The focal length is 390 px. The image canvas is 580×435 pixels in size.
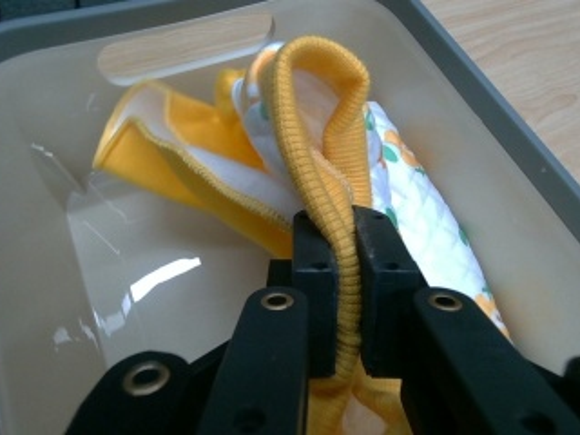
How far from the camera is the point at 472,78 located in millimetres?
159

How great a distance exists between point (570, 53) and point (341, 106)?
0.294 m

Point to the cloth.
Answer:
[423, 218]

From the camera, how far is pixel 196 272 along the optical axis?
0.200 metres

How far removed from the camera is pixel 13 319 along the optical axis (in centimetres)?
12.4

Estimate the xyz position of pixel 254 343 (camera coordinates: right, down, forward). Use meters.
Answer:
(-0.005, 0.020, 0.061)

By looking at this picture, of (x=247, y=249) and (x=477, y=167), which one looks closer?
(x=477, y=167)

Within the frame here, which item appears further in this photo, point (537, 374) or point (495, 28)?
point (495, 28)

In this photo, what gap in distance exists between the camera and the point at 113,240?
20.3 cm

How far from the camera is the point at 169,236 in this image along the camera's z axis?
206 millimetres

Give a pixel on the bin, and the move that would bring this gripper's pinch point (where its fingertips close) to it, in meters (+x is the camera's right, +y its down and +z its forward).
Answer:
(539,182), offset (0.082, -0.021, 0.032)

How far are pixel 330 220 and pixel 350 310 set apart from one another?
21 millimetres

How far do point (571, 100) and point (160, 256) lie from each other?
11.88 inches

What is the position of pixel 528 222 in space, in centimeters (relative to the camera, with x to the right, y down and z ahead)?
(9.5, 0.2, 15.4)

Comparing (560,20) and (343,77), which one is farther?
(560,20)

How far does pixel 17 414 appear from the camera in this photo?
110 millimetres

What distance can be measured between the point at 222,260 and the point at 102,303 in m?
0.060

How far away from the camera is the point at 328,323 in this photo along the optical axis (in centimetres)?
8.1

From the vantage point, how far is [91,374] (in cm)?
16.8
